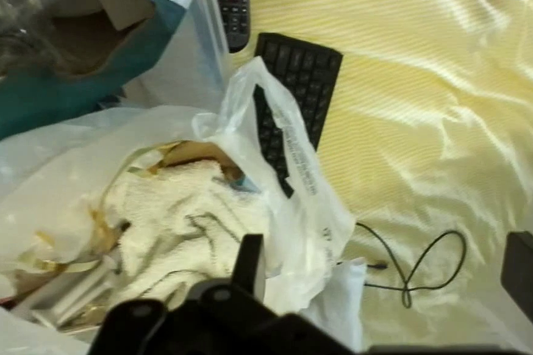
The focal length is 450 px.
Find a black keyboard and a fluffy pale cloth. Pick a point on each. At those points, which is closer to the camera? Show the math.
Black keyboard: at (304, 63), depth ≈ 61.0 cm
Fluffy pale cloth: at (191, 216), depth ≈ 36.4 cm
Comparison: 36.4 < 61.0
Closer to the camera: fluffy pale cloth
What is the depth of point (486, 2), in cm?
70.1
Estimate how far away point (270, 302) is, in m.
0.355
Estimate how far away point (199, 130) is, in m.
0.322
